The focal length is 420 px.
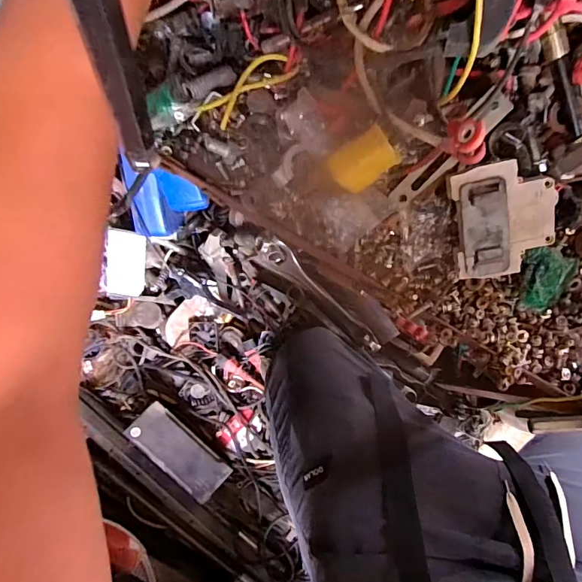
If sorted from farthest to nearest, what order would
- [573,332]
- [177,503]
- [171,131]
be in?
[177,503]
[171,131]
[573,332]

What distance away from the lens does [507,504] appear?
419 millimetres

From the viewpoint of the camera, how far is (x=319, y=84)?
12.70 inches

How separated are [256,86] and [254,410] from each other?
1.616 ft

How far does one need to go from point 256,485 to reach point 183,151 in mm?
537

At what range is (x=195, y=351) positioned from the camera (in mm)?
723

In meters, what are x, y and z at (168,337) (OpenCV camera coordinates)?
(-0.205, 0.082, 0.726)

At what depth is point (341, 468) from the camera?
17.38 inches

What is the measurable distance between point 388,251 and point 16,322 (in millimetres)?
247

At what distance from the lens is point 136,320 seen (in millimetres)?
744

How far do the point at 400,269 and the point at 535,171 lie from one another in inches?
4.55

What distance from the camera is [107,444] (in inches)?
26.99

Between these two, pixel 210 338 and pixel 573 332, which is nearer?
pixel 573 332

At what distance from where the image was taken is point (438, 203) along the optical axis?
1.011 ft

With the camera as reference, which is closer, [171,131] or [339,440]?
[171,131]

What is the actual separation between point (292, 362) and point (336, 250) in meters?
0.24

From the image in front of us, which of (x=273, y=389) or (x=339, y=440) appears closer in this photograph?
(x=339, y=440)

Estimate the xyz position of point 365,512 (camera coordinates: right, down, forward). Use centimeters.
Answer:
(7.8, 23.2, 41.6)

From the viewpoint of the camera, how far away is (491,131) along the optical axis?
0.934ft

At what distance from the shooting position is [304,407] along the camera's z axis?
1.609ft

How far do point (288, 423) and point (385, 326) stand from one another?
18.6 centimetres

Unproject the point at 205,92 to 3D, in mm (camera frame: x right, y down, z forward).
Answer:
(-61, -144, 332)

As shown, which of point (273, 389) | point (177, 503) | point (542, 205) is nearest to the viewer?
point (542, 205)
